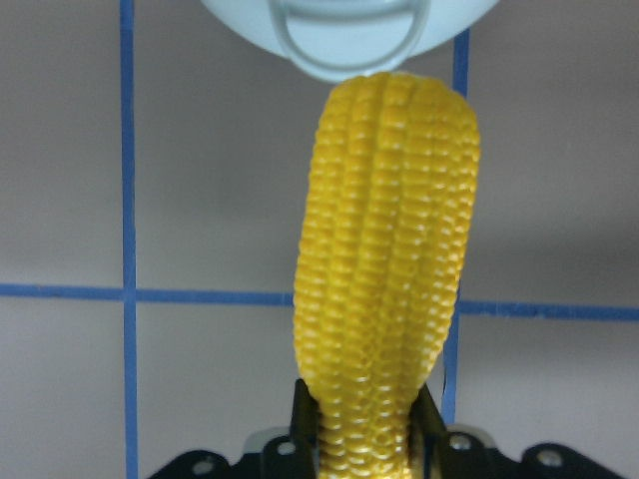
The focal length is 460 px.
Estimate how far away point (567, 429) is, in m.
0.326
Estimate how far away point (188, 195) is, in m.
0.335
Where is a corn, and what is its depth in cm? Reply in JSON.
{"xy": [393, 175], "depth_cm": 12.8}
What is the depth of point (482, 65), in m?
0.310
